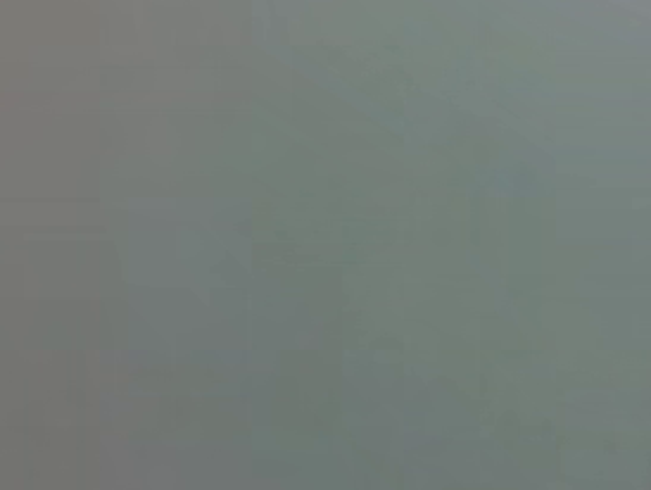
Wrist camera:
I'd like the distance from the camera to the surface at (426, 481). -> The depth of the surface at (426, 481) is 42.6 centimetres.
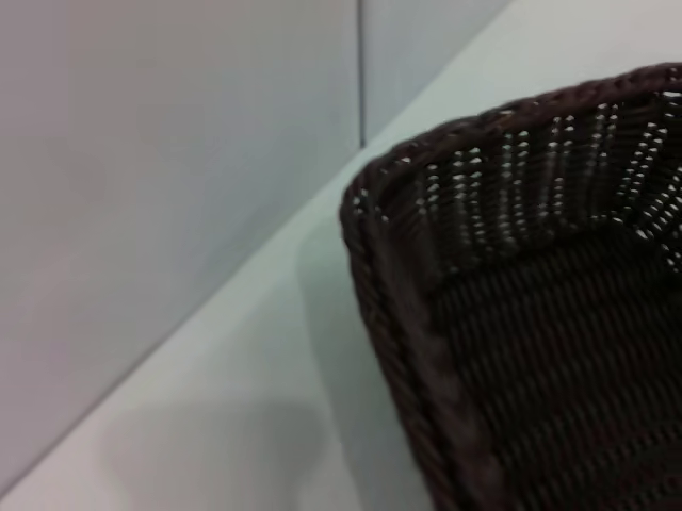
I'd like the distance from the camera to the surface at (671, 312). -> The depth of the surface at (671, 312) is 40.1 centimetres.
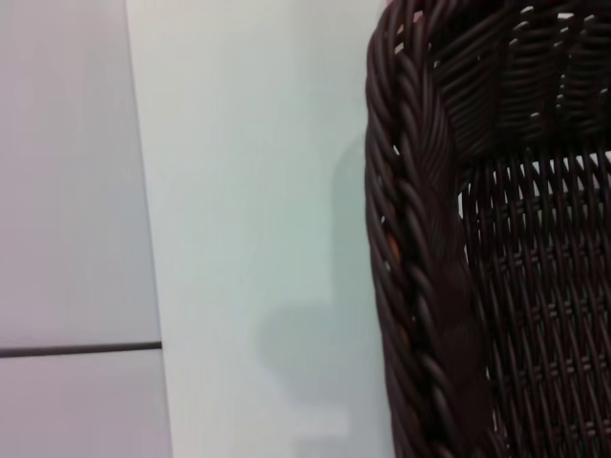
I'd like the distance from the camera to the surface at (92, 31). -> The depth of the surface at (92, 31) is 35.5 centimetres.
